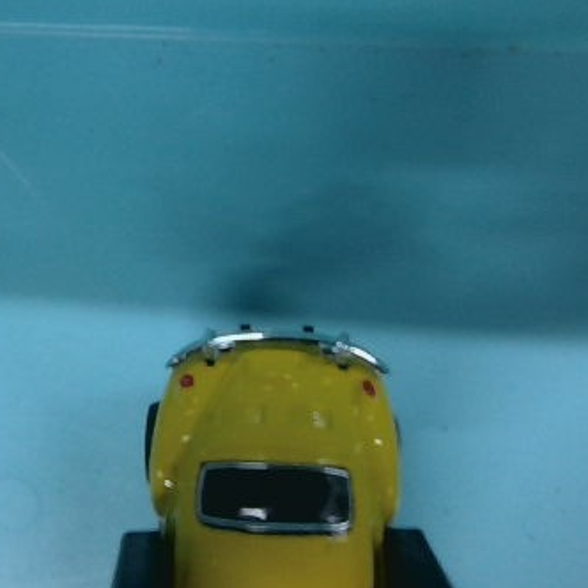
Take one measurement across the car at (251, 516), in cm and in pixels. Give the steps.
True size ~ 4.2 cm
Endpoints: (158, 516), (394, 516)
Size in pixels = 394 - 158 = 236 px
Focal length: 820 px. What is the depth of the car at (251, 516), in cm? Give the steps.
Depth = focal length * true size / size in pixels = 820 * 4.2 / 236 = 14.6 cm
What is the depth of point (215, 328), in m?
0.188
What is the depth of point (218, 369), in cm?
15.3
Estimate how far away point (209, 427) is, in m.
0.145
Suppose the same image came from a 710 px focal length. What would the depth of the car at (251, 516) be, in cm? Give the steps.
Depth = focal length * true size / size in pixels = 710 * 4.2 / 236 = 12.6 cm
